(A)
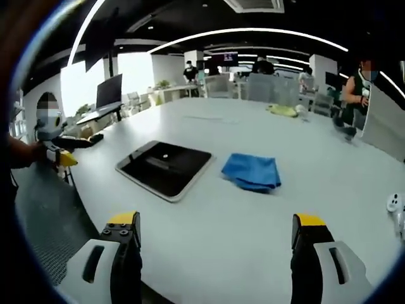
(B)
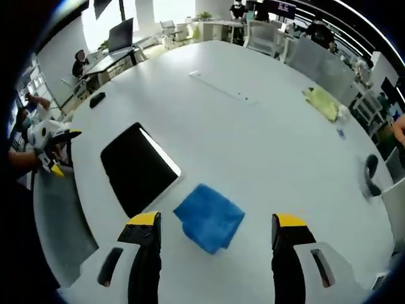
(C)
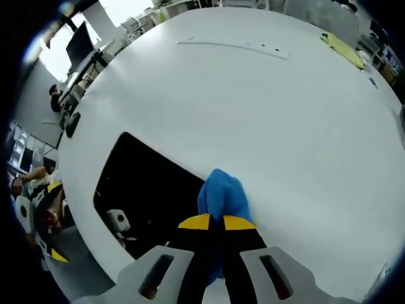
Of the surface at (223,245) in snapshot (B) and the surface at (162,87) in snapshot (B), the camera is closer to the surface at (223,245) in snapshot (B).
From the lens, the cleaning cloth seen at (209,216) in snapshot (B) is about 225 mm away.
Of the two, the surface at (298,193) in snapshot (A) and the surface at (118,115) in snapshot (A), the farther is the surface at (118,115) in snapshot (A).
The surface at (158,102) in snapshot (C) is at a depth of 204 mm.
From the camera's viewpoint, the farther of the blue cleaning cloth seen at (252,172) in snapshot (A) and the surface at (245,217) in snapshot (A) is the blue cleaning cloth seen at (252,172) in snapshot (A).
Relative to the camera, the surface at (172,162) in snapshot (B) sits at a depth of 288 mm.
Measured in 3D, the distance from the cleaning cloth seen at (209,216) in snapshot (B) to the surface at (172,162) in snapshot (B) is 141 mm.
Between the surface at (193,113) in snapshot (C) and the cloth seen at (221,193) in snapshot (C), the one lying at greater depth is the surface at (193,113) in snapshot (C).
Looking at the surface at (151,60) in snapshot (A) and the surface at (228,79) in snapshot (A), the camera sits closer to the surface at (228,79) in snapshot (A).
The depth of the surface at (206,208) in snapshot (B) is 233 mm.
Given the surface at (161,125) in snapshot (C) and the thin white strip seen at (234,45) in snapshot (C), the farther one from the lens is the thin white strip seen at (234,45) in snapshot (C).
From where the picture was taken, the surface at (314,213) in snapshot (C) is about 113 mm away.
